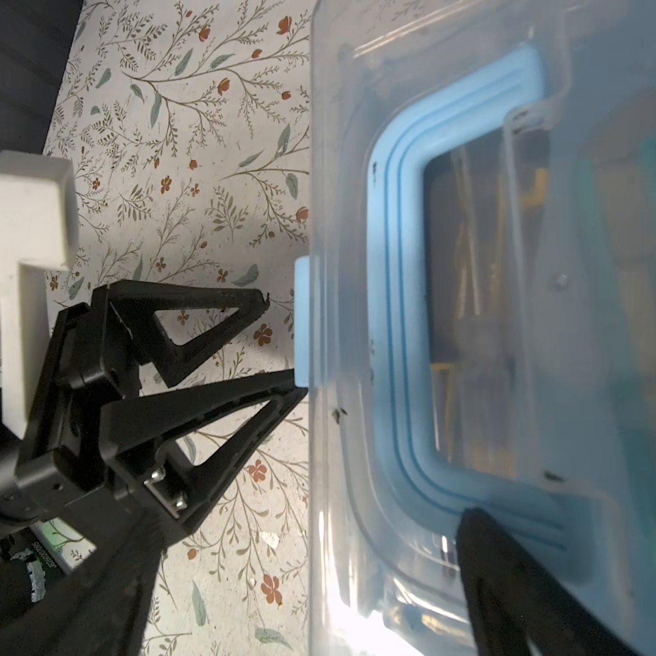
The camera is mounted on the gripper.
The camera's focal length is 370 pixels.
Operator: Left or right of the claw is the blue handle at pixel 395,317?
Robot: right
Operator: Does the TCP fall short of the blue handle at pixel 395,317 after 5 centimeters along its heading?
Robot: no
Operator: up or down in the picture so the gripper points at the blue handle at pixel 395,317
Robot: up
